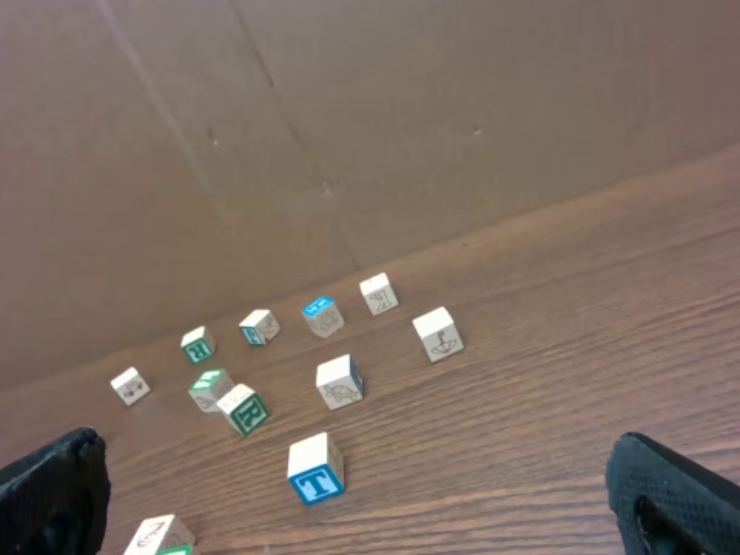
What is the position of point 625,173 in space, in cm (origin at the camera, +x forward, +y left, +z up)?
(54.5, -28.0, 11.4)

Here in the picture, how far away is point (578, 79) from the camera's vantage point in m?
0.509

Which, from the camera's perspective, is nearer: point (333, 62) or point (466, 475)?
point (466, 475)

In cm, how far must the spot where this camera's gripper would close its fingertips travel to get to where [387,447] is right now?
27.9

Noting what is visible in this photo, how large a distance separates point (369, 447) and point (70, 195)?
1.813 feet

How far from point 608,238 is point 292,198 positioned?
14.17 inches

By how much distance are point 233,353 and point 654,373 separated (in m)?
0.446

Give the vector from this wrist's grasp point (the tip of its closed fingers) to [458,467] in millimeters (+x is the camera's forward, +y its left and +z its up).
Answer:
(224, -57, -87)

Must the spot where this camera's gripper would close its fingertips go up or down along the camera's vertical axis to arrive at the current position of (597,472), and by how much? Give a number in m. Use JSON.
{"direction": "down", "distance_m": 0.074}

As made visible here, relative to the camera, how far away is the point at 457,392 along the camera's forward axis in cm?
37.9

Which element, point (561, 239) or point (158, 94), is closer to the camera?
point (561, 239)

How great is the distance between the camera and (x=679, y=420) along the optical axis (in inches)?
11.10

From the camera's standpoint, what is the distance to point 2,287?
76.5 centimetres

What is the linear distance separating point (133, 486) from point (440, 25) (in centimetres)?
53.1

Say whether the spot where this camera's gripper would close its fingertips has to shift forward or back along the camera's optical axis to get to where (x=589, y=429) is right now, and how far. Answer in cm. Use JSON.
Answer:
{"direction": "forward", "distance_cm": 20.7}

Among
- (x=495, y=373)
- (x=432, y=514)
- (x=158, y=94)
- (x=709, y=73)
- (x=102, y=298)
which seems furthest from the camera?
(x=102, y=298)

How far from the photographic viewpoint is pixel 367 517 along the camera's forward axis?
31.5cm

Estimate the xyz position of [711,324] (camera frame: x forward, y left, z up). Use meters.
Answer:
(0.331, -0.228, -0.031)

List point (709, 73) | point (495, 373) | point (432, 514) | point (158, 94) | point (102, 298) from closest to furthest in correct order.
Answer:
1. point (432, 514)
2. point (495, 373)
3. point (709, 73)
4. point (158, 94)
5. point (102, 298)

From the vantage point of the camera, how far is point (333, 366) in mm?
424

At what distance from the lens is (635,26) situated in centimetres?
47.9

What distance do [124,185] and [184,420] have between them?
0.325 meters

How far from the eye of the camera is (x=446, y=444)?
339mm

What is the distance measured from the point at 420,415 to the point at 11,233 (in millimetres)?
669

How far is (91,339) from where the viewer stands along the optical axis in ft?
2.596

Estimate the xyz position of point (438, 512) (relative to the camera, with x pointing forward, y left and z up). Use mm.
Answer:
(297, -41, -140)

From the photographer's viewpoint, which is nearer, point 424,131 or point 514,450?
point 514,450
